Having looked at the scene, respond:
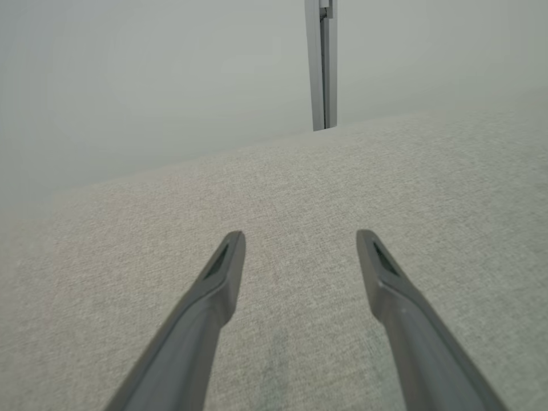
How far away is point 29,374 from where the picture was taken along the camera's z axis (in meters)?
0.149

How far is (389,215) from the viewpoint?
0.194 m

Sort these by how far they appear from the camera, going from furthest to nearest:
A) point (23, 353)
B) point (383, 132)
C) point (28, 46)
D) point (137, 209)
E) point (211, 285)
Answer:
point (28, 46), point (383, 132), point (137, 209), point (23, 353), point (211, 285)

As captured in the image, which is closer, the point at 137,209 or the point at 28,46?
the point at 137,209

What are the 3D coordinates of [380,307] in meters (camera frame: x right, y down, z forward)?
(0.031, 0.030, 0.077)

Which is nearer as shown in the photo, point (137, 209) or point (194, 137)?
point (137, 209)

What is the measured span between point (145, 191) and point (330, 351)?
0.241 metres

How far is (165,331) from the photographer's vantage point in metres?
0.067

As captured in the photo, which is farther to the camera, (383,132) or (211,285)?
(383,132)

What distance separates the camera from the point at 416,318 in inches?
2.48

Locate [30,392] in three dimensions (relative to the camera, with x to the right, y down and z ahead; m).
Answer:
(-0.121, 0.093, 0.141)

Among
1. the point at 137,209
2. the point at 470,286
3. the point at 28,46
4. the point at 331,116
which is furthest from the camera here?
the point at 331,116

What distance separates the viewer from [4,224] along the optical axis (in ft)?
0.969

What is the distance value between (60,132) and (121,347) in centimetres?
55.8

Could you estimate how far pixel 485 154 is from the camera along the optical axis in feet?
0.796

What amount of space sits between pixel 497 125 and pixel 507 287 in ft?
0.828

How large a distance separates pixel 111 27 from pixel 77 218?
1.270 ft

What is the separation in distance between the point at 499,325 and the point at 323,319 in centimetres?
8.8

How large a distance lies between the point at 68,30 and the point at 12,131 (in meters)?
0.212

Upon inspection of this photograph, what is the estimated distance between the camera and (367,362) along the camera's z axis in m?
0.121

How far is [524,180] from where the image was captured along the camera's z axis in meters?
0.204

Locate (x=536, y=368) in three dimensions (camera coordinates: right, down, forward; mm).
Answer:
(118, 74, 105)

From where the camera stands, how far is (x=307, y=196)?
231 mm
